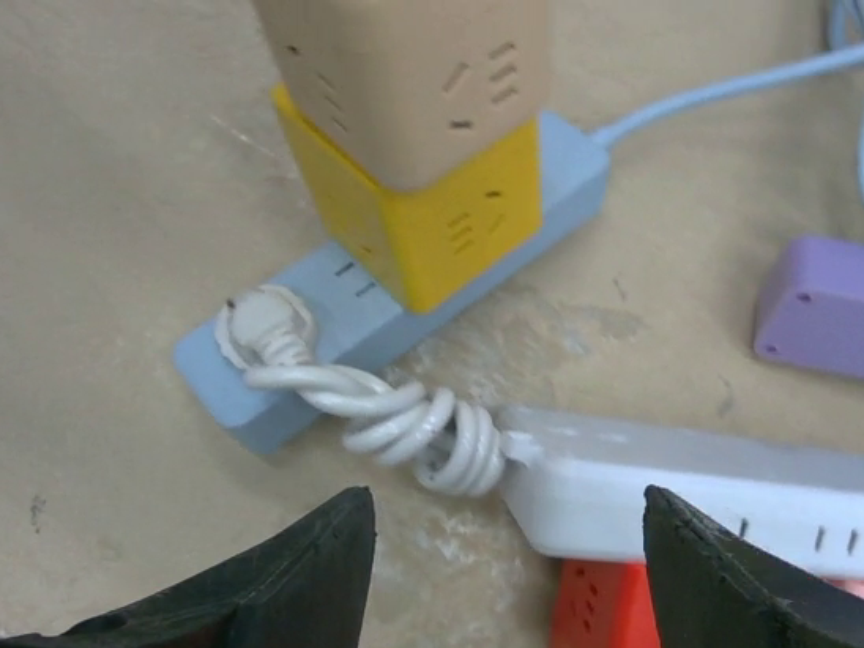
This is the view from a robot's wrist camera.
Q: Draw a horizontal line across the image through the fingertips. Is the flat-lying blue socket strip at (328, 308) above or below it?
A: above
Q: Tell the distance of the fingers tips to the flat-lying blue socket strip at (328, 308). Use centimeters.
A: 11.8 centimeters
